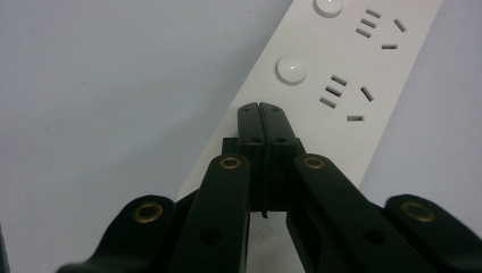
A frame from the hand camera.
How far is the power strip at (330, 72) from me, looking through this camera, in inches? 4.6 in
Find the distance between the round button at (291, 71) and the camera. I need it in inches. 4.6 in
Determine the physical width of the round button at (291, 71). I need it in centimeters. 1.4 cm
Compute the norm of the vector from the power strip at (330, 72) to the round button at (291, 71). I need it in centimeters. 1.9 cm
